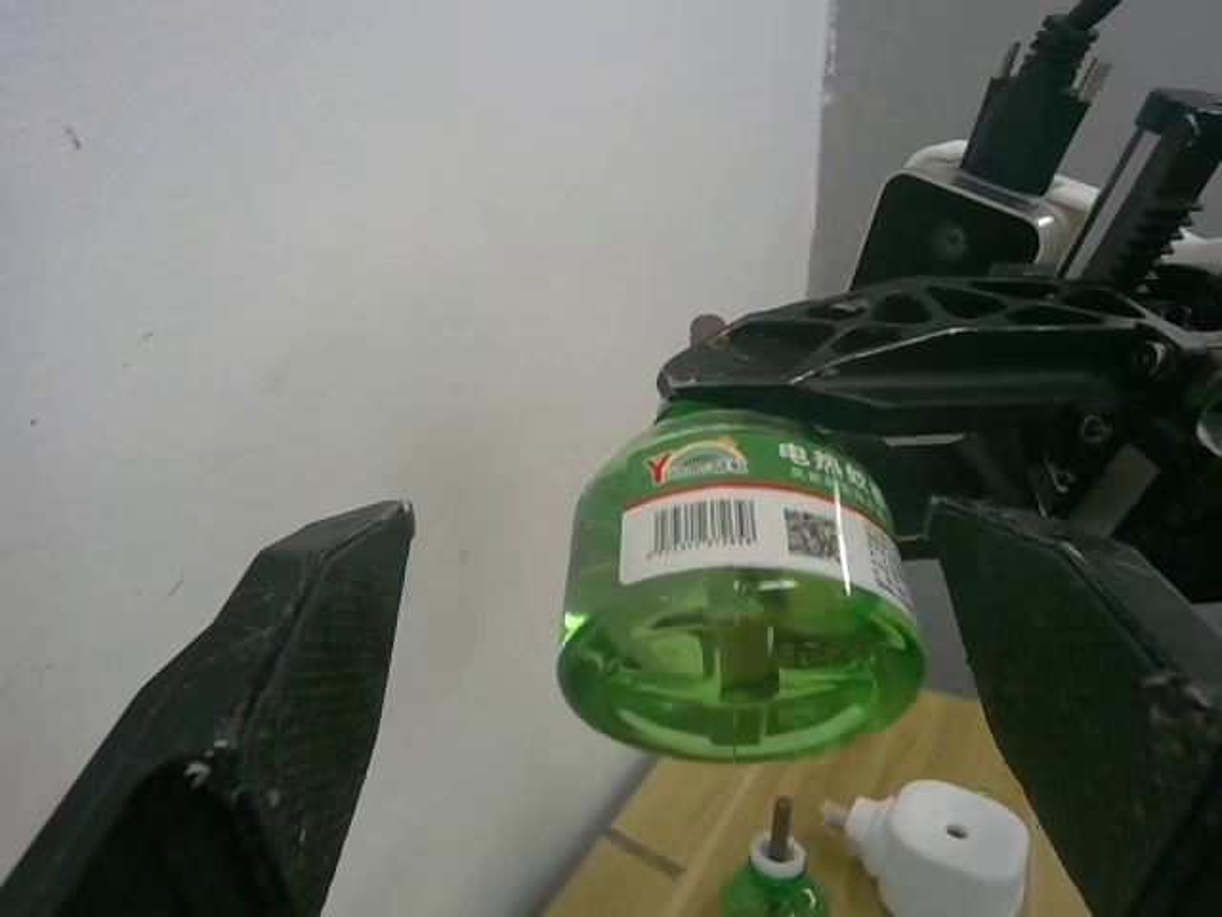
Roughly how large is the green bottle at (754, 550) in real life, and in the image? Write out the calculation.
Real span ≈ 4.6 cm
Endpoints: (729, 759), (770, 417)
Span in the image = √((770 - 729)² + (759 - 417)²) = 344 px
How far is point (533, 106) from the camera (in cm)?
33.0
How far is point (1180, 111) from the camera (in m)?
0.113
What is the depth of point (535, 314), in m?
0.351
